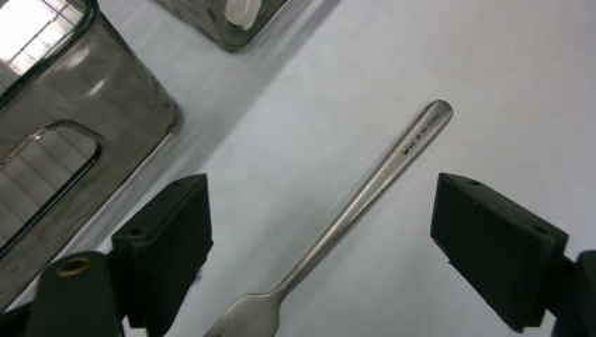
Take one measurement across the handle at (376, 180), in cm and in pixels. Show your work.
Physical span ≈ 12.7 cm
Edge pixels: (275, 291), (446, 104)
Apparent span = √((446 - 275)² + (291 - 104)²) = 253 px
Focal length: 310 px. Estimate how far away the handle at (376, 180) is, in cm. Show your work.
Depth = focal length · physical span / apparent span = 310 · 12.7 / 253 = 15.6 cm
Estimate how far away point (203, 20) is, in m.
0.15
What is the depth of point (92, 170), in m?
0.12
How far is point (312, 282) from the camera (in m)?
0.14
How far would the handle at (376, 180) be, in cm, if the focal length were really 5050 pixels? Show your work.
Depth = focal length · physical span / apparent span = 5050 · 12.7 / 253 = 253.5 cm
